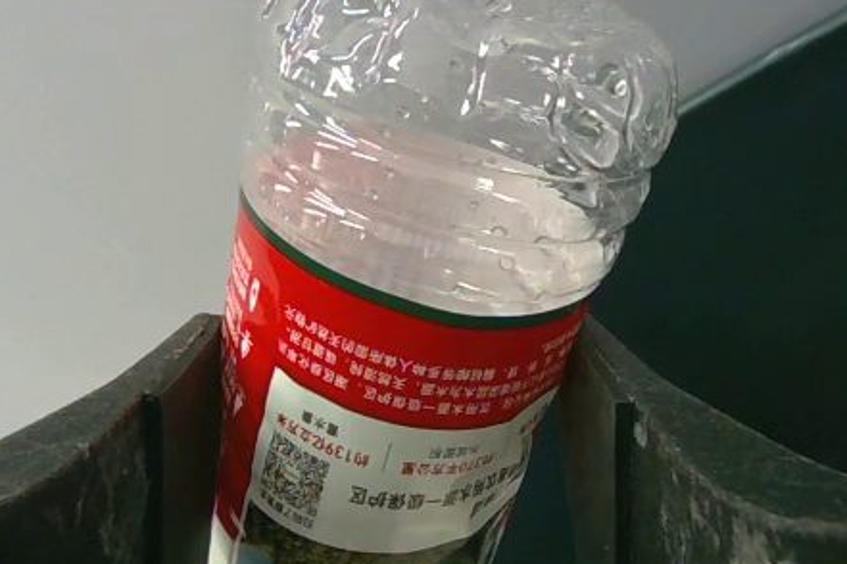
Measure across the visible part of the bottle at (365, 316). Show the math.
True span ≈ 5.1 cm
Endpoints: (225, 301), (574, 339)
Span in the image = √((574 - 225)² + (339 - 301)²) = 351 px
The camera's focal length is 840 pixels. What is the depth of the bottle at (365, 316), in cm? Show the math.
Distance = focal length × true span / span in the image = 840 × 5.1 / 351 = 12.2 cm
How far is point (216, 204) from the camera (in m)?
0.469
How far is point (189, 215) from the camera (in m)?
0.479
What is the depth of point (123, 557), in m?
0.089
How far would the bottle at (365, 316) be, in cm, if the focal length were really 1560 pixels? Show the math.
Distance = focal length × true span / span in the image = 1560 × 5.1 / 351 = 22.7 cm
